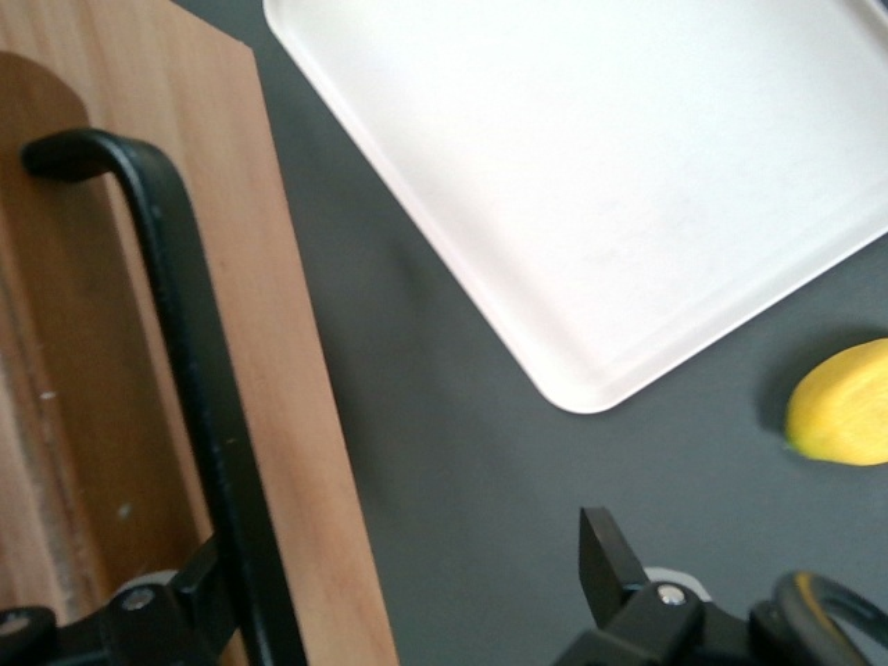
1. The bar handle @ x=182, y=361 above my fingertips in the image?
yes
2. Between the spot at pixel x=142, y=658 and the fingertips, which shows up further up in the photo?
the fingertips
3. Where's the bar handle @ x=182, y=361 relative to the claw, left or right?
left
